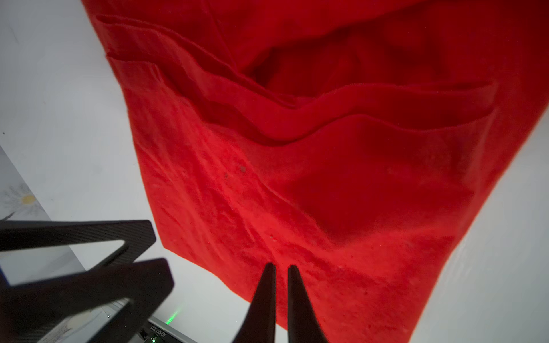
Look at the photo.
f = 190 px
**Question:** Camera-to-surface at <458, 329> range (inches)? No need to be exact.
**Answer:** Roughly 5 in.

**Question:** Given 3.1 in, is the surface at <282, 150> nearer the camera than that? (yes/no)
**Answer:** no

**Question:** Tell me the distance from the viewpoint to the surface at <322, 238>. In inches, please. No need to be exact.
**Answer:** Roughly 5 in.

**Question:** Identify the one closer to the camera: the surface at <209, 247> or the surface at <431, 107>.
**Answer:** The closer one is the surface at <431, 107>.

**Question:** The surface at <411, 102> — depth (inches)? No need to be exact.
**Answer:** 3 in from the camera.

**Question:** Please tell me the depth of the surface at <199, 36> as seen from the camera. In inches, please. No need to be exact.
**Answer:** Around 4 in.

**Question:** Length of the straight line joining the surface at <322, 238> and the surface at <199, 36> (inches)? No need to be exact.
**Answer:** Straight line: 5 in.

